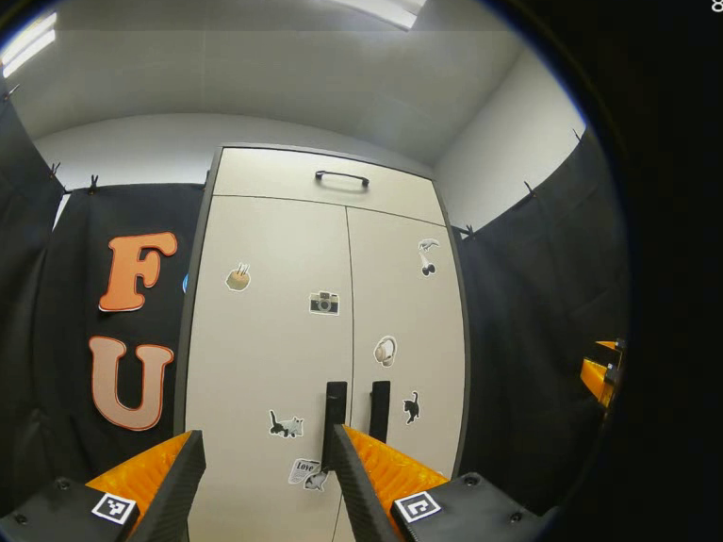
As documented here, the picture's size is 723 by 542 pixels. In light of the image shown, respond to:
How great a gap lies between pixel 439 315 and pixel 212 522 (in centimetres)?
54.1

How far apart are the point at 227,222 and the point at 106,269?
0.765 metres

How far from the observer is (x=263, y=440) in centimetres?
34.9

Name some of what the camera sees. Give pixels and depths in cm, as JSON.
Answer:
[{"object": "shoe cabinet", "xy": [321, 361], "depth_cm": 43.3}]

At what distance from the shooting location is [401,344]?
473 millimetres

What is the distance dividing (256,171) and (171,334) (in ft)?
2.156

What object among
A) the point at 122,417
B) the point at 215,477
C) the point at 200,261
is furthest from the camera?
the point at 122,417

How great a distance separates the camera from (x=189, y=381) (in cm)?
34.6

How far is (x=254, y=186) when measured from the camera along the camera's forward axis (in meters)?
0.529

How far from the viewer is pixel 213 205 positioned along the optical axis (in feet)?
1.566

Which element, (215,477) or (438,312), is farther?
(438,312)

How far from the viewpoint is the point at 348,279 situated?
0.514 metres

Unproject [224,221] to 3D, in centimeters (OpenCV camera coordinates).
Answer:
(-22.8, -10.1, 47.2)

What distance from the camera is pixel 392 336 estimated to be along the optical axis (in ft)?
1.567

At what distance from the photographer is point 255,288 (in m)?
0.442

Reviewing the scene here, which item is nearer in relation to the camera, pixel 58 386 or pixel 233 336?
pixel 233 336

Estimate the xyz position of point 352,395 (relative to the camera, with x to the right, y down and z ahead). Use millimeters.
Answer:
(-4, 209, 419)

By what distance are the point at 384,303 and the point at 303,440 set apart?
0.281m
